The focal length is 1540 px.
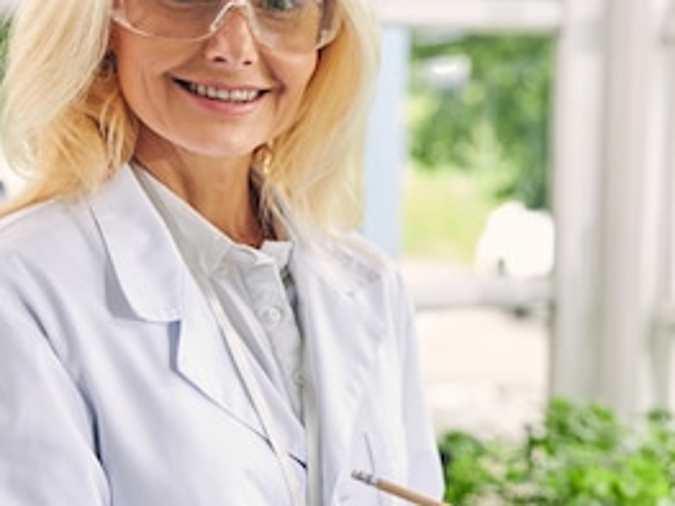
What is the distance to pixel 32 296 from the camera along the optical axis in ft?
4.14

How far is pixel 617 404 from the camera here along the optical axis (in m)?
2.94

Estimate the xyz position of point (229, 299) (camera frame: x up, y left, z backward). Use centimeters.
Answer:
(-4, 10, -143)

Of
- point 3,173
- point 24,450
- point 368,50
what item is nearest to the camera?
point 24,450

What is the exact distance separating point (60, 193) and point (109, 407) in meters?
0.22

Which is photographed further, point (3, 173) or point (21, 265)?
point (3, 173)

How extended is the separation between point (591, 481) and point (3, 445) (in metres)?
1.19

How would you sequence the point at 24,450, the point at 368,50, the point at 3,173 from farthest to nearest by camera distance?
the point at 3,173 → the point at 368,50 → the point at 24,450

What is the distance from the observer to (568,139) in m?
2.93

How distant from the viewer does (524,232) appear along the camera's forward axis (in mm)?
2983

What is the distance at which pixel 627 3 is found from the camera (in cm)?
288

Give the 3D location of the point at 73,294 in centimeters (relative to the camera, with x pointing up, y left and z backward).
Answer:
(-3, 21, -129)

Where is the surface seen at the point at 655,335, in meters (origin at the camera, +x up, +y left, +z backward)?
(-0.16, -0.61, -2.90)

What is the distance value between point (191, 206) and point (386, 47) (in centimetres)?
145

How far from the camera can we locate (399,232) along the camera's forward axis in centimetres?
292

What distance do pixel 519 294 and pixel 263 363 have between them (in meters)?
1.59

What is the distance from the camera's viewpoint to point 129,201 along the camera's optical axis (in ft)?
4.52

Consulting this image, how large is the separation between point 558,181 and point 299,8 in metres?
1.63

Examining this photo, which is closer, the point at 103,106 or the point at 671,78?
the point at 103,106

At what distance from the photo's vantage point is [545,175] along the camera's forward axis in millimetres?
2996

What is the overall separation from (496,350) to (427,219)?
292mm

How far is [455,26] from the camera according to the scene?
286 cm

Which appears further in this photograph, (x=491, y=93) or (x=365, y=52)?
(x=491, y=93)
